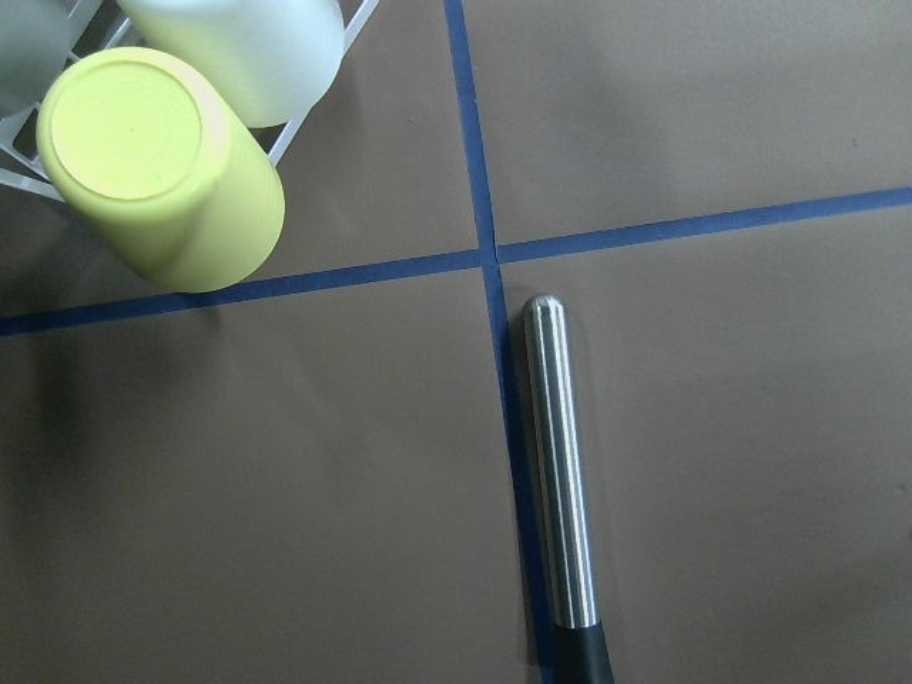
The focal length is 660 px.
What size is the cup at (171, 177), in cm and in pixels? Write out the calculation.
Actual size: about 9.5 cm
Edges: (68, 68), (256, 267)
Apparent size = sqrt((256 - 68)^2 + (267 - 68)^2) = 274 px
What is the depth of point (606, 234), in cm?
35.8
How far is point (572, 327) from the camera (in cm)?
35.9
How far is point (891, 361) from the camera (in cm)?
35.9
